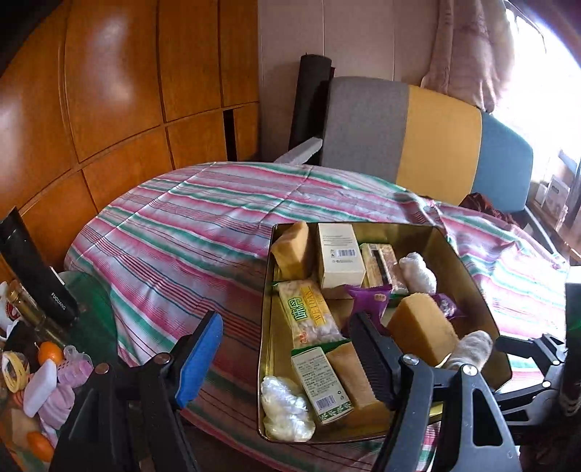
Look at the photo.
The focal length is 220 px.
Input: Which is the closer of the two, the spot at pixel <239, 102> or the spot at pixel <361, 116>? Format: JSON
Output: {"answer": "spot at pixel <361, 116>"}
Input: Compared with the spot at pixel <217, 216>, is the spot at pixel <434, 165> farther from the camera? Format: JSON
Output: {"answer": true}
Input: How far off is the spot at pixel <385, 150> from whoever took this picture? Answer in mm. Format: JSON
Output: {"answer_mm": 843}
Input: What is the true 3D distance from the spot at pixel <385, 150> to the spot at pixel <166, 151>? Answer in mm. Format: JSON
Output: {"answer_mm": 917}
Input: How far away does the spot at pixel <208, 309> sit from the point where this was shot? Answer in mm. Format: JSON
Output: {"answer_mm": 262}
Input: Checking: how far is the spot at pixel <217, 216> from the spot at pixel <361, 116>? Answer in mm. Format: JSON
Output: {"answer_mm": 817}
